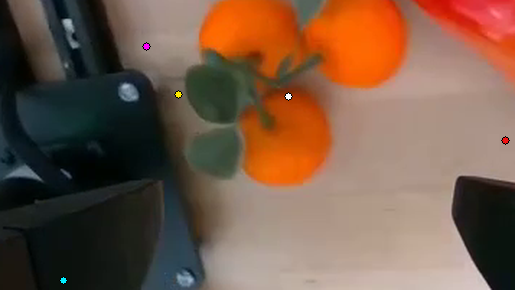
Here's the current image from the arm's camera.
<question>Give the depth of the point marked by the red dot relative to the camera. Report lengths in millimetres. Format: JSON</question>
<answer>{"answer_mm": 210}</answer>
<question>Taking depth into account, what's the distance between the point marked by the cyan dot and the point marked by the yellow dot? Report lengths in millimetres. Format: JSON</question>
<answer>{"answer_mm": 173}</answer>
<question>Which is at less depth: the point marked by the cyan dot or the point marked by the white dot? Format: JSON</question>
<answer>{"answer": "point marked by the cyan dot"}</answer>
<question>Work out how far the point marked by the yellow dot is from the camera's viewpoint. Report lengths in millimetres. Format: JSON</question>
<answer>{"answer_mm": 238}</answer>
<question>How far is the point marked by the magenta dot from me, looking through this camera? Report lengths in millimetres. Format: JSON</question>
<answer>{"answer_mm": 231}</answer>
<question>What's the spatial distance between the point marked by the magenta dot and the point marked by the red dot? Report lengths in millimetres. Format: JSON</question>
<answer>{"answer_mm": 175}</answer>
